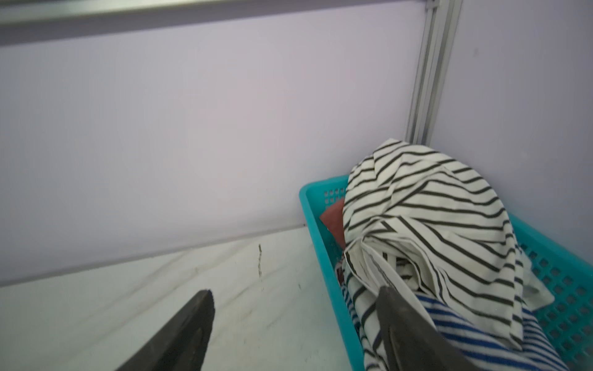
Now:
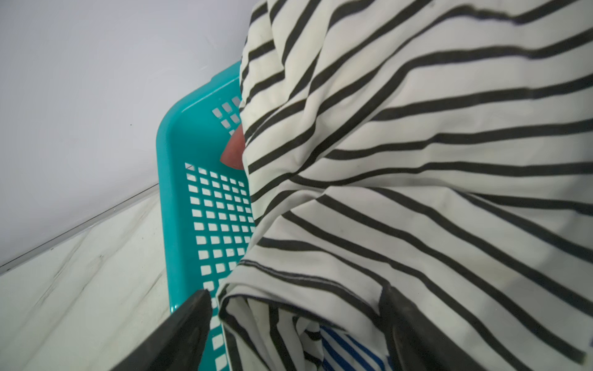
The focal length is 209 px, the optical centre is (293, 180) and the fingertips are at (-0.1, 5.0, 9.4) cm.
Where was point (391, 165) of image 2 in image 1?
[423, 217]
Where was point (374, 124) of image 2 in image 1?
[417, 196]
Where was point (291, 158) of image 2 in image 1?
[378, 209]
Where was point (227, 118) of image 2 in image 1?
[328, 199]
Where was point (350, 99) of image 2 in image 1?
[405, 190]
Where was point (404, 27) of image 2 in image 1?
[425, 172]
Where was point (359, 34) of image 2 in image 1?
[410, 171]
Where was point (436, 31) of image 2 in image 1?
[435, 175]
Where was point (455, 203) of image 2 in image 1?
[453, 236]
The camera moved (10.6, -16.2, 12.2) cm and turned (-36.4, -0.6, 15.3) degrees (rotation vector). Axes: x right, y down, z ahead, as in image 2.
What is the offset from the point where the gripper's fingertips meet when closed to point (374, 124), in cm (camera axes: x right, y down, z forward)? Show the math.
Match in image 1: (417, 196)
Lens distortion: small
Without the rotation = (417, 196) rotated by (36.4, 0.6, -15.3) degrees = (429, 4)
Shift in y = 4 − 124 = -120 px
Pixels from centre = 4 − 180 = -176 px
Depth = (focal length × move down − pixels from centre × move ahead) / shift = (209 × (-16.2) − (-176) × 12.2) / (-120) = (-3385.8 − (-2147.2)) / (-120) = -1238.6 / (-120) = 10.3 cm
Right of the camera ≈ 4.0 cm
Down from the camera ≈ -2.6 cm
Offset = (right, down, depth) − fingertips = (4.0, -2.6, 10.3) − (-0.1, 5.0, 9.4) = (4.1, -7.6, 0.9) cm
Between the fingers? no
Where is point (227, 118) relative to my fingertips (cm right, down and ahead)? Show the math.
Match in image 1: (328, 199)
Lens distortion: small
Without the rotation = (328, 199) rotated by (36.4, 0.6, -15.3) degrees = (321, 42)
Shift in x = 321 − 227 = 94 px
Pixels from centre = 321 − 293 = 28 px
Depth = (focal length × move right − pixels from centre × move ahead) / shift = (209 × 10.6 − 28 × 12.2) / 94 = (2215.4 − 341.6) / 94 = 1873.8 / 94 = 19.9 cm
Right of the camera ≈ -6.3 cm
Down from the camera ≈ -5.5 cm
Offset = (right, down, depth) − fingertips = (-6.3, -5.5, 19.9) − (-0.1, 5.0, 9.4) = (-6.2, -10.5, 10.5) cm
Between the fingers? no
